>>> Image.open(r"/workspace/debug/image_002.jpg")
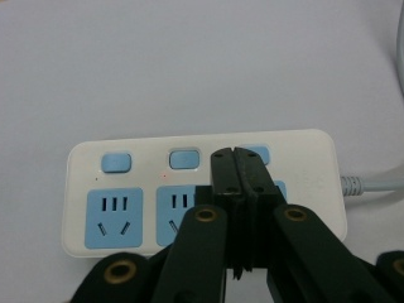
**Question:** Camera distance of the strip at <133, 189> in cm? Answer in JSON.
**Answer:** {"answer_cm": 17.0}

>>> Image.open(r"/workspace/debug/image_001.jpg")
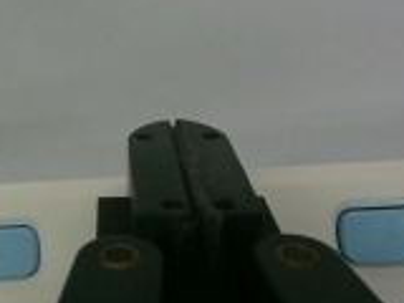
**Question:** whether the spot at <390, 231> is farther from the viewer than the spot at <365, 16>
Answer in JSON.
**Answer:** {"answer": false}

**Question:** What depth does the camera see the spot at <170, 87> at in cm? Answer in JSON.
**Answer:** {"answer_cm": 16.3}

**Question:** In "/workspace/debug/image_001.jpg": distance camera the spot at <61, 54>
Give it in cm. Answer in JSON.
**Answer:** {"answer_cm": 16.3}

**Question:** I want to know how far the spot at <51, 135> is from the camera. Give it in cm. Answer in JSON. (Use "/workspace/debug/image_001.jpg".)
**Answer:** {"answer_cm": 16.0}

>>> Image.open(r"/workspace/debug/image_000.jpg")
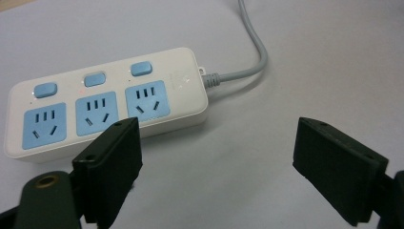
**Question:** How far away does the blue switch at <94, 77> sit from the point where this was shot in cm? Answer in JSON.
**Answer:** {"answer_cm": 18.9}

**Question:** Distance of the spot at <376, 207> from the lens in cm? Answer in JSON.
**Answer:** {"answer_cm": 6.5}

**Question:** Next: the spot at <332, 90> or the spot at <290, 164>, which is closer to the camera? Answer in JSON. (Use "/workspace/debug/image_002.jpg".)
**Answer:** {"answer": "spot at <290, 164>"}

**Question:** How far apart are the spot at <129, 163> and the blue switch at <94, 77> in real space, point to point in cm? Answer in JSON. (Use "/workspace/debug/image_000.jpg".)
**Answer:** {"answer_cm": 13.4}

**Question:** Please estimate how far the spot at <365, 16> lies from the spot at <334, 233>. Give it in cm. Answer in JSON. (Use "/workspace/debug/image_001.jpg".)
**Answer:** {"answer_cm": 7.4}

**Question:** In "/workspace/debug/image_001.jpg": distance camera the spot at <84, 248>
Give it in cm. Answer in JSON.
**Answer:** {"answer_cm": 7.3}

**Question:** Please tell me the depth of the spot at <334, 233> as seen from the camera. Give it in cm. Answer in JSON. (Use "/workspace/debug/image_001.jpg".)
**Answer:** {"answer_cm": 12.4}

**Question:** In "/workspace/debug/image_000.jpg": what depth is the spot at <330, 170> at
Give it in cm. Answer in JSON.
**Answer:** {"answer_cm": 7.7}

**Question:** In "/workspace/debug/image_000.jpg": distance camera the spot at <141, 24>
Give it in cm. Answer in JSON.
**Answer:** {"answer_cm": 28.9}

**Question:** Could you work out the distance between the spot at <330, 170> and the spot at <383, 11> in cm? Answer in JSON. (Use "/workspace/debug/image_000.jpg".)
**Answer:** {"answer_cm": 32.8}

